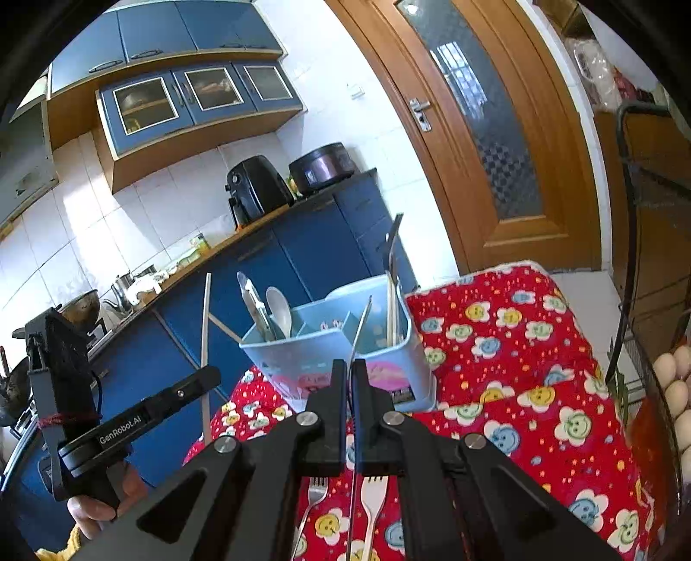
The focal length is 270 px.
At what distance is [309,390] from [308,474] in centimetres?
22.2

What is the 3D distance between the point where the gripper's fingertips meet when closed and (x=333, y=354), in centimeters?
11.5

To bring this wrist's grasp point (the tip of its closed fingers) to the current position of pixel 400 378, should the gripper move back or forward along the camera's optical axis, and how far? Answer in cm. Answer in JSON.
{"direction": "forward", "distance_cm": 11.6}

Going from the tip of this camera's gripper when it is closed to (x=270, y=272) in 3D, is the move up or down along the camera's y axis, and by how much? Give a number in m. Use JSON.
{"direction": "up", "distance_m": 0.128}

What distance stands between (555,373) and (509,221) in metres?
1.19

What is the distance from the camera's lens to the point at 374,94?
105.3cm

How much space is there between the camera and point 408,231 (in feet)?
4.83

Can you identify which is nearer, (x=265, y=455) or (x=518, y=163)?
(x=265, y=455)

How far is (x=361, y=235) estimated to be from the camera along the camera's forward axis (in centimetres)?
123.7

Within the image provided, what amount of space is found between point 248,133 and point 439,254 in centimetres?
132.5

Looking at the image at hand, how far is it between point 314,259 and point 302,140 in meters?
0.95

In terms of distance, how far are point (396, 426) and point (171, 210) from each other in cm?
133.4

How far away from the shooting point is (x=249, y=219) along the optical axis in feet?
3.51

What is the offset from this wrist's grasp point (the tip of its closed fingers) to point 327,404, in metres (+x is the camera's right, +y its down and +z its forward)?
(-0.008, 0.002, -0.038)

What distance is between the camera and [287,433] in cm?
7.2

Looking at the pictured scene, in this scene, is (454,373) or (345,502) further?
(454,373)

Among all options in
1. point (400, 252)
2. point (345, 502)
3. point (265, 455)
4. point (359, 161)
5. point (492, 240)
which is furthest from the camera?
point (400, 252)

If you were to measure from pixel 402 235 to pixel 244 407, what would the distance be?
1.33 meters

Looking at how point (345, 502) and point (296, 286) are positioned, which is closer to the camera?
point (345, 502)

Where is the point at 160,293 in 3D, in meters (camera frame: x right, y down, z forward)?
(-0.461, -0.016, 0.541)

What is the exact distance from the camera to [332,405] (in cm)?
9.0

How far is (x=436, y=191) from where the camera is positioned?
48.46 inches

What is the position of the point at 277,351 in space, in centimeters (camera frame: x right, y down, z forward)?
(-7.1, 5.3, 26.4)

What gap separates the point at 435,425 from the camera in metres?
0.23

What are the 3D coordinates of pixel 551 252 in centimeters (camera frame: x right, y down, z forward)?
(105.2, -24.5, 104.4)

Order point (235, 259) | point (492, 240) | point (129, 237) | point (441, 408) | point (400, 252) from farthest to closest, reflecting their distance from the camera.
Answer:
point (400, 252) > point (492, 240) > point (129, 237) > point (235, 259) > point (441, 408)

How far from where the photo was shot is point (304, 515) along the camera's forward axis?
198 millimetres
